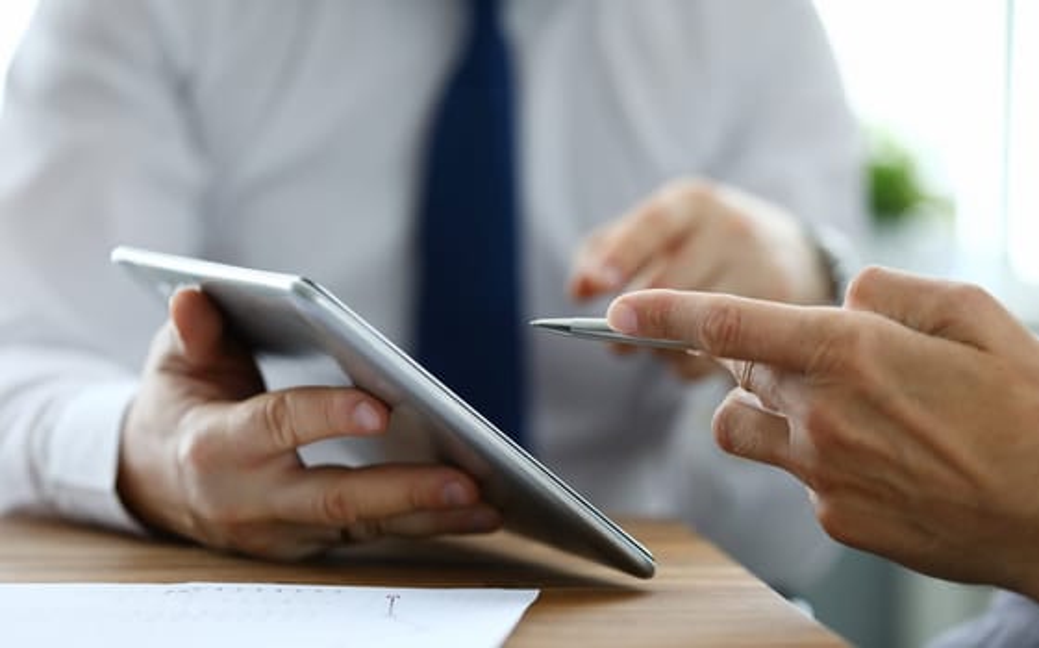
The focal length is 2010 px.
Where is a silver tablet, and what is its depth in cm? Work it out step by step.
Pixel: (404, 391)
Opposite edges: (123, 247), (652, 573)
Size in pixels = √((652 - 123)² + (573 - 247)²) = 621 px
Real size ≈ 23.5 cm
Depth = focal length × real size / size in pixels = 2010 × 23.5 / 621 = 76.1 cm
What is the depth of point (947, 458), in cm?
72.1
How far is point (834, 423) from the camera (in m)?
0.728
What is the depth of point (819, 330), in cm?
70.7
